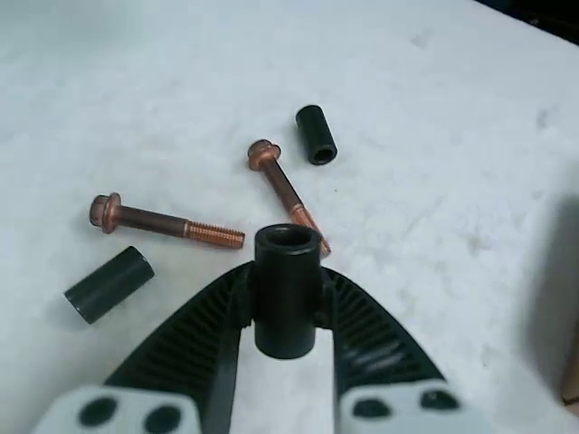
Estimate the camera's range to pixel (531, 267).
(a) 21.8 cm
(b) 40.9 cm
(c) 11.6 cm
(a)
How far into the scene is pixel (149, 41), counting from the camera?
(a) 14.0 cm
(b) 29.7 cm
(b)
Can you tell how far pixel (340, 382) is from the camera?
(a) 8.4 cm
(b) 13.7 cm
(a)
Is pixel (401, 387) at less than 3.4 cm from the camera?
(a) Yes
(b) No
(b)
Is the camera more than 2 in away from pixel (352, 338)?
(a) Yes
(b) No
(a)
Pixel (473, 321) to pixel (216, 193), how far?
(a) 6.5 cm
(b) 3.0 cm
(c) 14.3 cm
(c)
